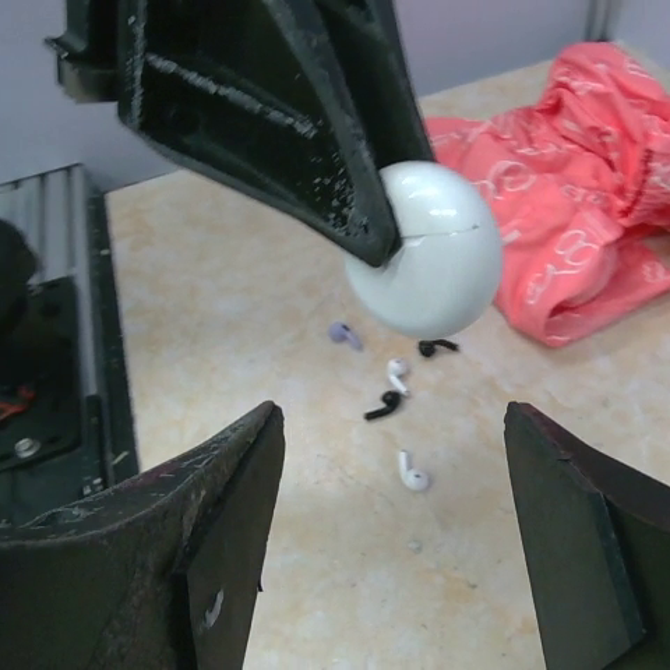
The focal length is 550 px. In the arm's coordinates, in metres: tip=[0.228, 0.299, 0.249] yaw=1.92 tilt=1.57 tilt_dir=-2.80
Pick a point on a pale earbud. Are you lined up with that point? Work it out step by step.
Pale earbud: at (415, 478)
Spot straight below the gripper: (424, 622)
Error right in the picture ~ -0.004 m
Error up in the picture ~ 0.090 m
Picture right, in the arm's axes = (cos(yaw), sin(yaw)) = (cos(1.92), sin(1.92)) = (-0.342, 0.940)
Picture up, in the arm's axes = (-sin(yaw), cos(yaw)) = (-0.940, -0.342)
Move = error right * picture right + error up * picture up = -0.004 * (-0.342, 0.940) + 0.090 * (-0.940, -0.342) = (-0.083, -0.035) m
Goal = tip + move = (0.228, 0.299) + (-0.083, -0.035) = (0.145, 0.264) m
Distance to move = sqrt((-0.083)**2 + (-0.035)**2) = 0.090 m
Lined up (within 0.02 m)? 0.090 >= 0.02, so no
